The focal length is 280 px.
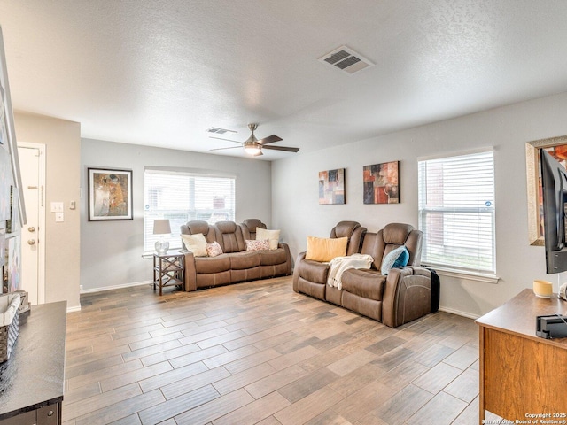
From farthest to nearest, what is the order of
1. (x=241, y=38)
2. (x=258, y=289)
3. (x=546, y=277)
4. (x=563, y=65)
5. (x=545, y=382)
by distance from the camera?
(x=258, y=289) → (x=546, y=277) → (x=563, y=65) → (x=241, y=38) → (x=545, y=382)

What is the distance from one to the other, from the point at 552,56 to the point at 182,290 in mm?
5271

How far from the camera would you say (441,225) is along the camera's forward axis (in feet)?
13.0

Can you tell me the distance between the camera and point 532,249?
314cm

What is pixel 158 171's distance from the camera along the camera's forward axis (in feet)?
18.0

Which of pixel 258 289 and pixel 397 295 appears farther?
pixel 258 289

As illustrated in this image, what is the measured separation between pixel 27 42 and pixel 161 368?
2.70 metres

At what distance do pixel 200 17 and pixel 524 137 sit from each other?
3.54 meters

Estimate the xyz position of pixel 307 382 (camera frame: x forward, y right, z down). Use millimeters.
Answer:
(2217, 190, 1328)

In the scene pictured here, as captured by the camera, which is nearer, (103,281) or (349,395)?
(349,395)

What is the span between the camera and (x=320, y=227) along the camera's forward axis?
5777 mm

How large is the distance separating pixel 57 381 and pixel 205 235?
4.74 meters

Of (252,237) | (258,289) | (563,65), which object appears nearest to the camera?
(563,65)

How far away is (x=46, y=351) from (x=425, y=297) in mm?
3792

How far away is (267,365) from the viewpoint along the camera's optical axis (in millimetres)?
2477

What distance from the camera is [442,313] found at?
375 centimetres

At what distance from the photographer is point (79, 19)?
1.81m

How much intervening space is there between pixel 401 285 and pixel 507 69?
2319 mm

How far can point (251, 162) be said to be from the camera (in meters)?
6.80

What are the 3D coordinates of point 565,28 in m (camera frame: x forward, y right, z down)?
(1.91, 1.90, -1.24)

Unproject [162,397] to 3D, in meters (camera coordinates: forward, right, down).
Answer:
(2.06, -0.88, 1.34)

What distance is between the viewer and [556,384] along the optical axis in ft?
4.58

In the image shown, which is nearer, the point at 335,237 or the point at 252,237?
the point at 335,237
